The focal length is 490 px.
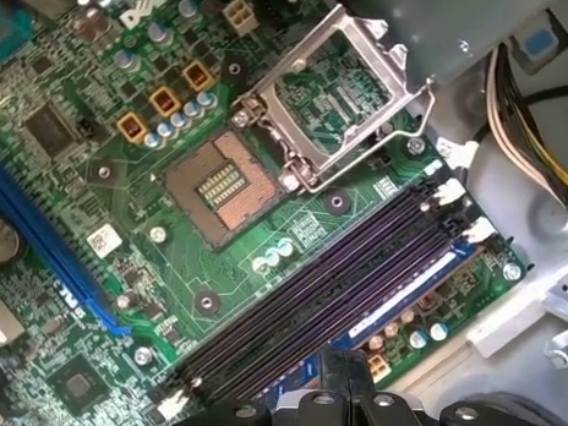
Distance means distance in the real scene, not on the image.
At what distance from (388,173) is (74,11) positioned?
0.158 metres

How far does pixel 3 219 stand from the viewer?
222 mm

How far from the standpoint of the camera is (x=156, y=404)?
209mm

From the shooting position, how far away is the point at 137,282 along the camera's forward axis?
0.225 meters

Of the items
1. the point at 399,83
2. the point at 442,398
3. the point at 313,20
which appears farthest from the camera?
the point at 442,398

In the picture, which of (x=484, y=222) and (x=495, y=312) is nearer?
(x=484, y=222)

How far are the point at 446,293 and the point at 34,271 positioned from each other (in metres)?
0.189

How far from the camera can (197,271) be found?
22.3 centimetres

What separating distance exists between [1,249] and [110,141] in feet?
0.225

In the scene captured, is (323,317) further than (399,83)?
Yes

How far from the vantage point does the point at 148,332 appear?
0.226 m

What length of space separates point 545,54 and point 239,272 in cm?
17.5

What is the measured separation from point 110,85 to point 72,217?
2.46 inches

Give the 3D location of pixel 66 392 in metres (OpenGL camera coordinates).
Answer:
(-0.101, -0.084, -0.229)

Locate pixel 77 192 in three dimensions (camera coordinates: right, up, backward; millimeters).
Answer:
(-94, 9, -225)

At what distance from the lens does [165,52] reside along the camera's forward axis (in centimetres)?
21.9

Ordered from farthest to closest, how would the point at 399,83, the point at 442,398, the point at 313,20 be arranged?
1. the point at 442,398
2. the point at 313,20
3. the point at 399,83

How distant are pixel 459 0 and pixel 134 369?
20.1 cm

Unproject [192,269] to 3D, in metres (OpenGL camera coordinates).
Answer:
(-0.041, -0.026, -0.224)

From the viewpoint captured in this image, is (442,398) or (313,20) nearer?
(313,20)

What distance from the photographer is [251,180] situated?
0.217 meters

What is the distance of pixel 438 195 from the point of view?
20.1cm

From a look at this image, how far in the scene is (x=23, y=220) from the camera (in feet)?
0.713
